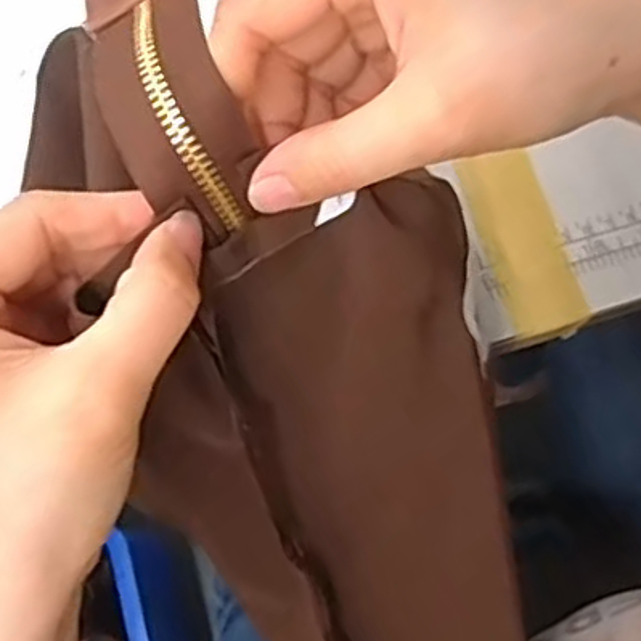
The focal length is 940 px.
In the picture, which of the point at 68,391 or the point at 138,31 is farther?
the point at 138,31

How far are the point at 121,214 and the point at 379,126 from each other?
0.226 ft

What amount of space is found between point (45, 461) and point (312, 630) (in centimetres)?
12.2

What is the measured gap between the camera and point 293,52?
24.6 cm

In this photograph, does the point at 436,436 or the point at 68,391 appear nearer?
the point at 68,391

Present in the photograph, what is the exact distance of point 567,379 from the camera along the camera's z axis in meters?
0.60

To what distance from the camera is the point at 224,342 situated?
10.31 inches

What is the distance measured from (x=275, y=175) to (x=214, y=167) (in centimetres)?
1.6

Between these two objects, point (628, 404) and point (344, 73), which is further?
point (628, 404)

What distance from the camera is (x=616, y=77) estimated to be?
21.3 cm

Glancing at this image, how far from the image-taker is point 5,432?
0.21 meters

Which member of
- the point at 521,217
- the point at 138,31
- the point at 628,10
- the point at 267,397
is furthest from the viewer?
the point at 521,217

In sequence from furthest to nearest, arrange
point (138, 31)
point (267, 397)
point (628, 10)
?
point (267, 397), point (138, 31), point (628, 10)

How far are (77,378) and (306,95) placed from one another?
0.10 metres

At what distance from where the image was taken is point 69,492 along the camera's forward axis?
0.711 ft

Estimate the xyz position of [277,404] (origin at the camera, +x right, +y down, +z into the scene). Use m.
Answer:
(-0.012, 0.024, 0.270)

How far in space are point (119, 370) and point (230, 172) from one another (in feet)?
0.19

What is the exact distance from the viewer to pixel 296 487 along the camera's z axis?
0.28 metres

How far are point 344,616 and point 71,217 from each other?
0.497 feet

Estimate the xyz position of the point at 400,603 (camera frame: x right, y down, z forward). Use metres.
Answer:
(0.026, 0.090, 0.300)

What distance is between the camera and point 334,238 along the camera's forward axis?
256 millimetres

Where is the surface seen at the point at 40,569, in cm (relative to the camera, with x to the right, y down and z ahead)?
(-6.2, 5.6, 21.7)

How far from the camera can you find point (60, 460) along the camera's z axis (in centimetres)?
21.4
